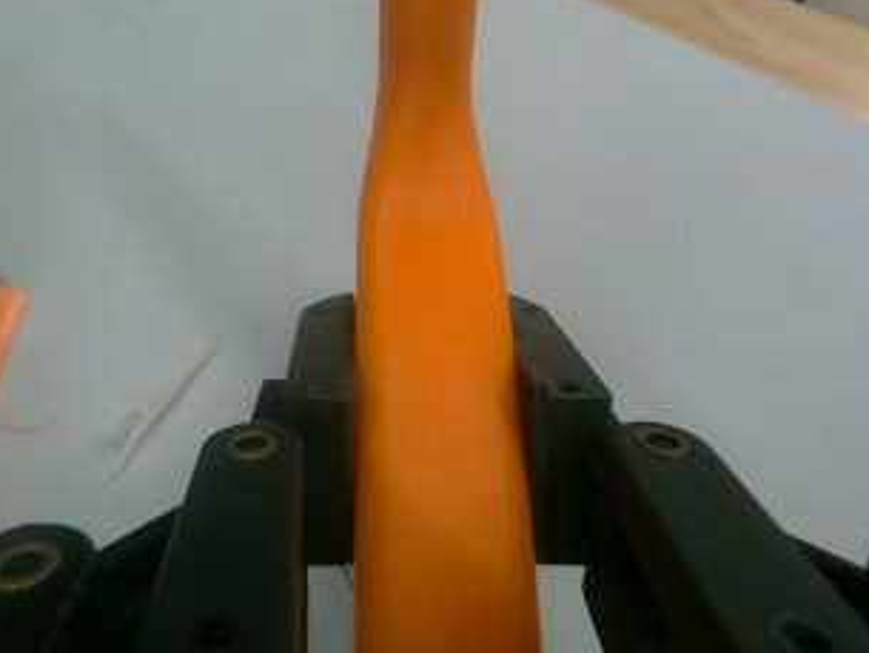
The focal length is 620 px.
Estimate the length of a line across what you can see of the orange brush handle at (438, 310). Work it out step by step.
Actual size ≈ 2.1 cm
Edge pixels: (360, 310), (505, 310)
Apparent size = 505 − 360 = 145 px
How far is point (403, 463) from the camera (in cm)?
7.8
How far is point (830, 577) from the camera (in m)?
0.062
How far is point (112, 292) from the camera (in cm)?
19.2
